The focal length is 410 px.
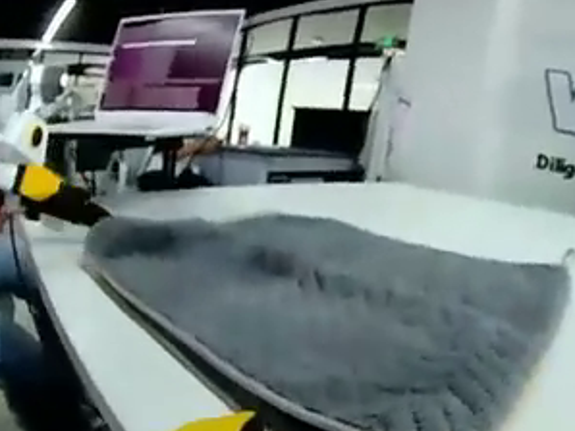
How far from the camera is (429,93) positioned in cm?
279.4

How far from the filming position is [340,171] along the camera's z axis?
296.7 centimetres

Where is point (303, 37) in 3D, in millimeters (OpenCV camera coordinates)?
(71, -2154, 4704)

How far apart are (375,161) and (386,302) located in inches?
105.44

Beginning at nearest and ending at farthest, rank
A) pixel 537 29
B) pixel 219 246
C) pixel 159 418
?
pixel 159 418 < pixel 219 246 < pixel 537 29

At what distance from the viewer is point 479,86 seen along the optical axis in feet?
8.28

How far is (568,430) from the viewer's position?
145mm

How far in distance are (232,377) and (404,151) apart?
2963 millimetres

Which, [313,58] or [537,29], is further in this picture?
[313,58]

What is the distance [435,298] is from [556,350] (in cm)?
9.9

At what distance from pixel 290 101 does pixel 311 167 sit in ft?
7.58

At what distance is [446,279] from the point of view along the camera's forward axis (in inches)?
13.21

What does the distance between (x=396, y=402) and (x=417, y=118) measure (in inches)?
116.31

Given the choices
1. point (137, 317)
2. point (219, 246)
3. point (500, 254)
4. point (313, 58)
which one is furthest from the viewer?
point (313, 58)

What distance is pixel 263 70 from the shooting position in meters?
5.24

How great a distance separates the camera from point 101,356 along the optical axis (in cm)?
21.9

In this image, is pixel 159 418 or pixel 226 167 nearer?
pixel 159 418

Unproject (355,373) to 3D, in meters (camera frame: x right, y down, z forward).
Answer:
(0.033, 0.084, 0.203)

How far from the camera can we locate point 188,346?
0.23 meters

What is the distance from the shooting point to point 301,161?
276.1cm

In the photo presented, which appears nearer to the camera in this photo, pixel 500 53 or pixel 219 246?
pixel 219 246

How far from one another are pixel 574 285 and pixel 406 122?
2749mm

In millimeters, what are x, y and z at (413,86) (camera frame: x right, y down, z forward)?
(904, -992, 2877)
